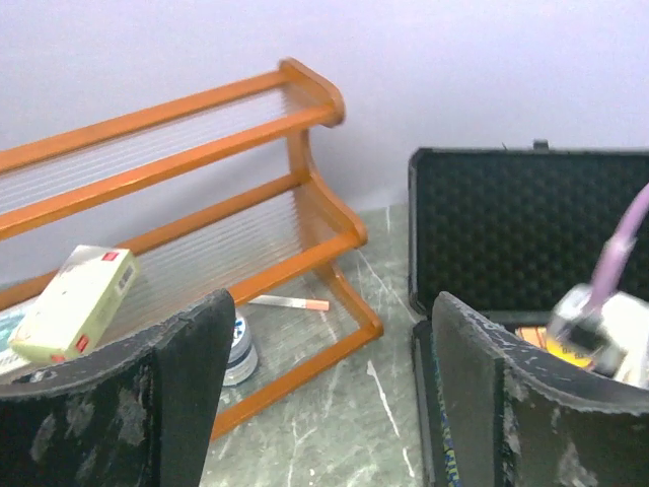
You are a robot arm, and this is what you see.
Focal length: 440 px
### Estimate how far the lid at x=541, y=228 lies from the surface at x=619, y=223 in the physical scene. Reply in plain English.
Between the surface at x=619, y=223 and the lid at x=541, y=228, the distance is 10.0 cm.

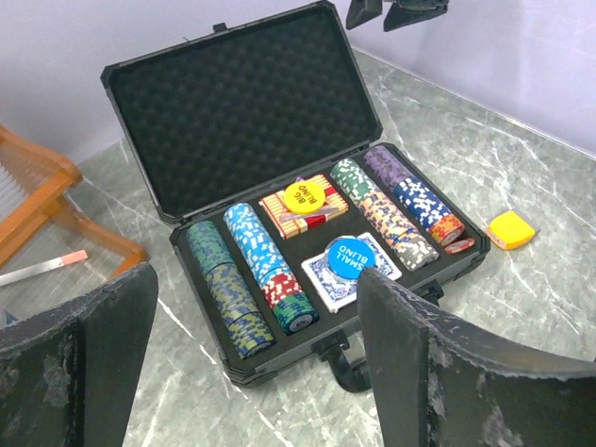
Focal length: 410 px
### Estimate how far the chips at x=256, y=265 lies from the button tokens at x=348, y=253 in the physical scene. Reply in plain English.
Between the button tokens at x=348, y=253 and the chips at x=256, y=265, the distance is 10.2 cm.

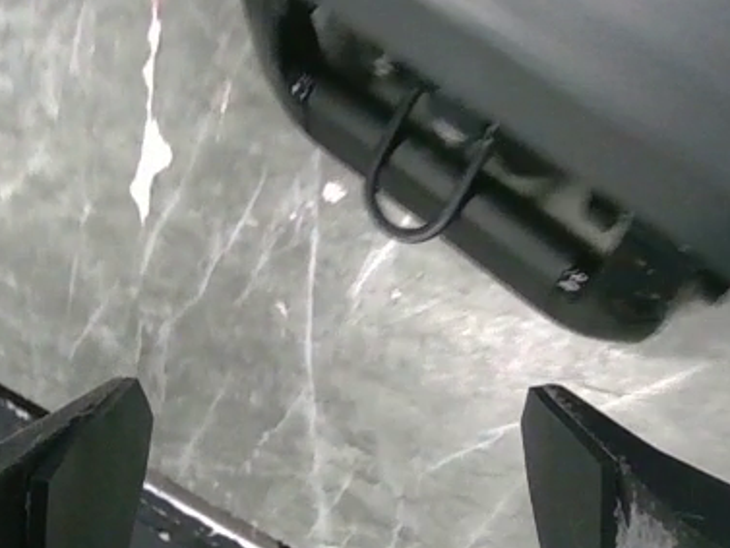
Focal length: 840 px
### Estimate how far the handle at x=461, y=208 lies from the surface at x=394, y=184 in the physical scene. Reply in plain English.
Between the surface at x=394, y=184 and the handle at x=461, y=208, the distance is 2.2 cm.

